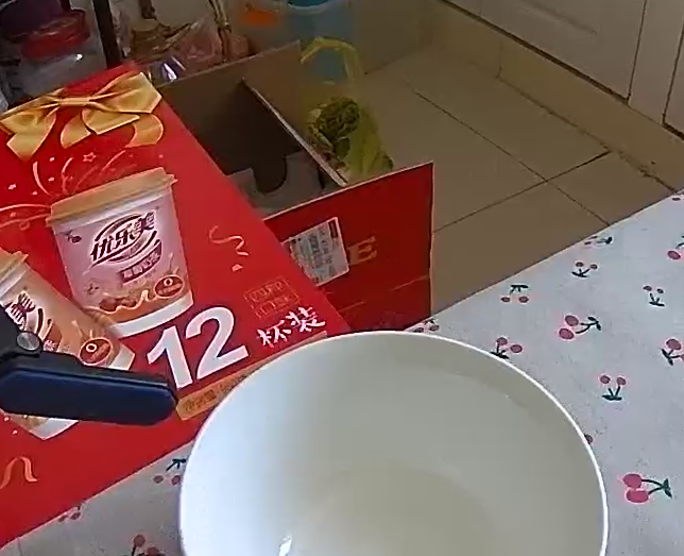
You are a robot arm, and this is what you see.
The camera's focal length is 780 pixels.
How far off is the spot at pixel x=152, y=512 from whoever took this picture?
255 mm
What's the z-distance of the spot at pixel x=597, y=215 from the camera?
1251 mm
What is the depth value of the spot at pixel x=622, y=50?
1249 mm
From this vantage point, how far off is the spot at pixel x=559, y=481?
207 mm
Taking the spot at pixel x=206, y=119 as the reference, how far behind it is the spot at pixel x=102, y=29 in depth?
262 mm
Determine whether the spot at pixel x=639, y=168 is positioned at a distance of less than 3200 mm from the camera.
yes
